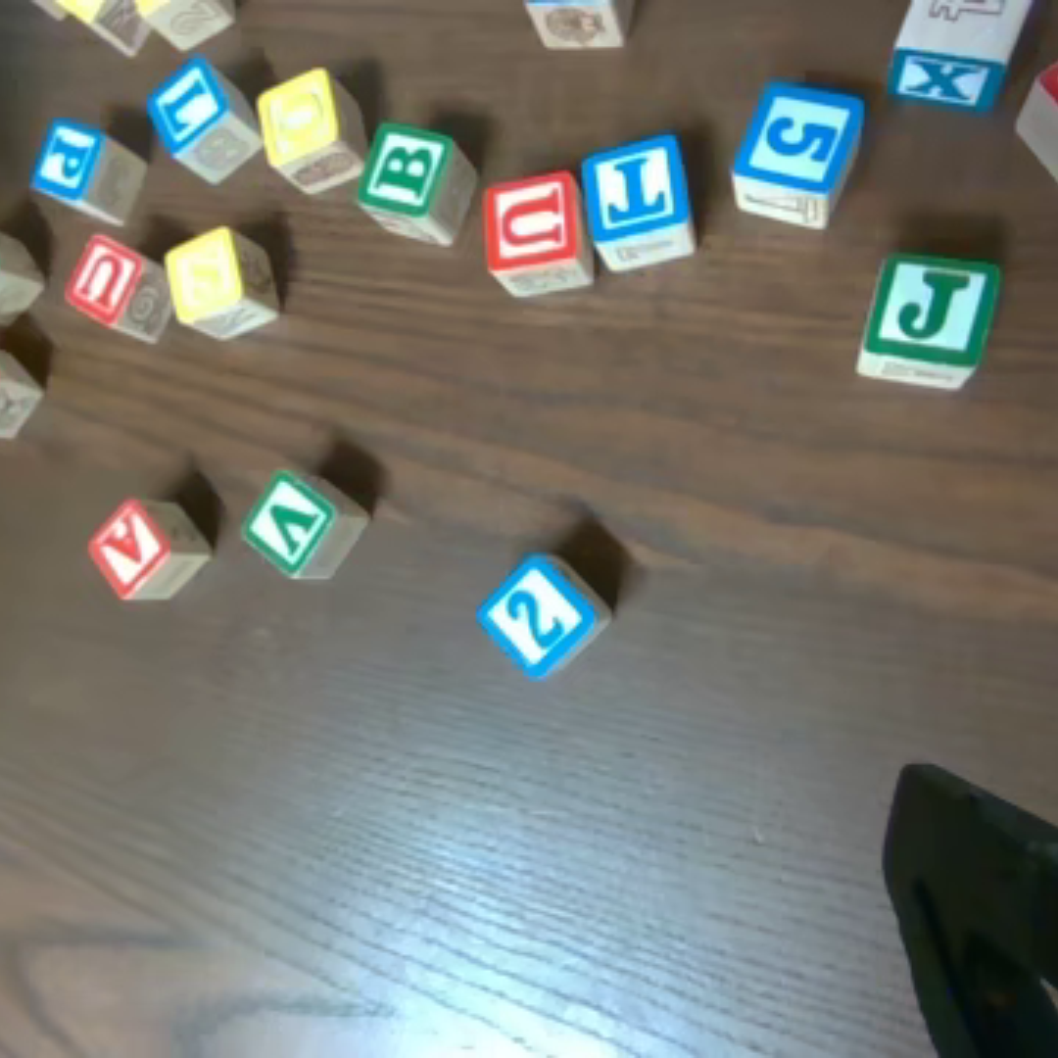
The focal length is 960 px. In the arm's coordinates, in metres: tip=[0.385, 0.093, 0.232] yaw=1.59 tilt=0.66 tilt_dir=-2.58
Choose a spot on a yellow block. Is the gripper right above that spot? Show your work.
Yellow block: at (298, 104)
Going straight down, the gripper lands at: (669, 714)
Offset right in the image: about -0.121 m
Offset up in the image: about 0.220 m
Image right, in the arm's axes = (cos(yaw), sin(yaw)) = (cos(1.59), sin(1.59)) = (-0.019, 1.000)
Image up, in the arm's axes = (-sin(yaw), cos(yaw)) = (-1.000, -0.019)
Move = offset right * image right + offset up * image up = -0.121 * (-0.019, 1.000) + 0.220 * (-1.000, -0.019) = (-0.218, -0.125) m
New position = tip + move = (0.385, 0.093) + (-0.218, -0.125) = (0.167, -0.032) m
Distance to move = sqrt((-0.218)^2 + (-0.125)^2) = 0.251 m
Lined up (within 0.02 m)? 0.251 >= 0.02, so no
